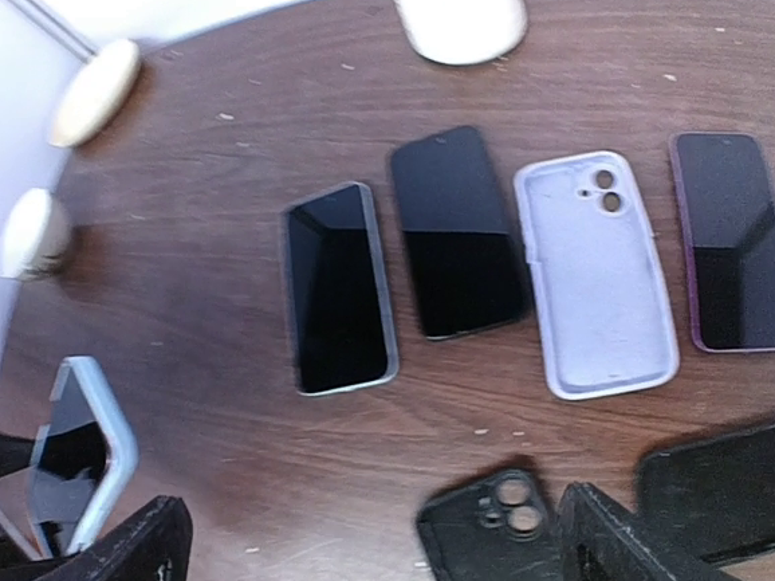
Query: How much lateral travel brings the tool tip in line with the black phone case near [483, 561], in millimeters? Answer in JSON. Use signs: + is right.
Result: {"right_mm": 65}
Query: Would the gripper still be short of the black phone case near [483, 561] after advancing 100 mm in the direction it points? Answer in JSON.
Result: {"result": false}
